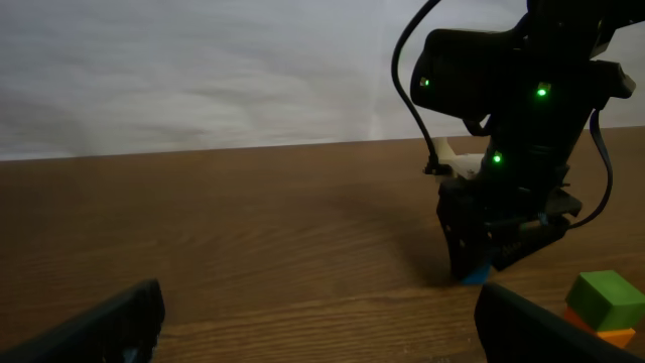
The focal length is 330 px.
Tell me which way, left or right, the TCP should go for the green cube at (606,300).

For the green cube at (606,300), it's right.

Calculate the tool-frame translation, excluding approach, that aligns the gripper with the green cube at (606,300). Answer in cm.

Move 18.3 centimetres right and 8.9 centimetres down.

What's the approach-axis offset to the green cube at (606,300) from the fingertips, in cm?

9.6 centimetres in the pointing direction.

